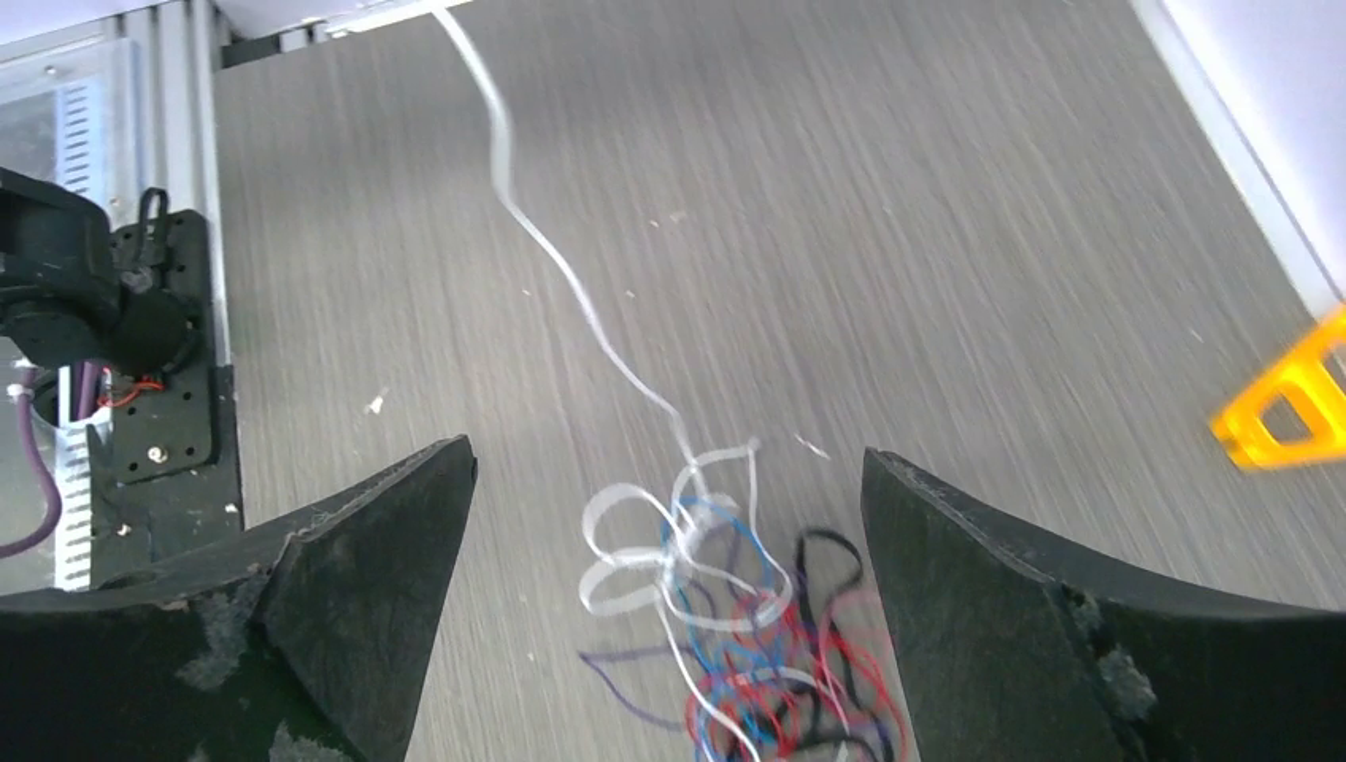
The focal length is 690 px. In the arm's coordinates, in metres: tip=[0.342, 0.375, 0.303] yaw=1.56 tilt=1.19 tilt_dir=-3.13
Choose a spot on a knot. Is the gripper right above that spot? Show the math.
Knot: pixel (770, 643)
Where the gripper would land: (699, 554)
Error right in the image ≈ 0.043 m
Error up in the image ≈ -0.052 m
Image right, in the arm's axes = (cos(yaw), sin(yaw)) = (cos(1.56), sin(1.56)) = (0.011, 1.000)
Image up, in the arm's axes = (-sin(yaw), cos(yaw)) = (-1.000, 0.011)
Move = error right × image right + error up × image up = 0.043 × (0.011, 1.000) + (-0.052) × (-1.000, 0.011) = (0.052, 0.042) m
New position = tip + move = (0.342, 0.375) + (0.052, 0.042) = (0.394, 0.417) m
Length of the move = √(0.052² + 0.042²) = 0.067 m
Lined up (within 0.02 m)? 0.067 ≥ 0.02, so no
